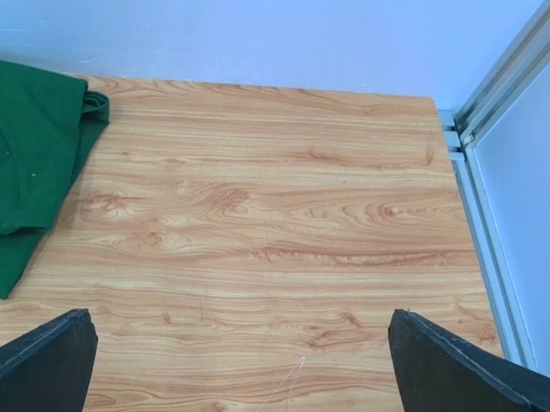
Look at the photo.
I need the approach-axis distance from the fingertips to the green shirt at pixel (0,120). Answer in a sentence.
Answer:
The forward distance from the fingertips along the gripper's pointing direction to the green shirt at pixel (0,120) is 0.301 m.
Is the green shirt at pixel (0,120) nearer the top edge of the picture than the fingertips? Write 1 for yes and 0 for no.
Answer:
1.
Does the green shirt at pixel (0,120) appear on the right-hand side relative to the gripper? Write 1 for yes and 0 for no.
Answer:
0
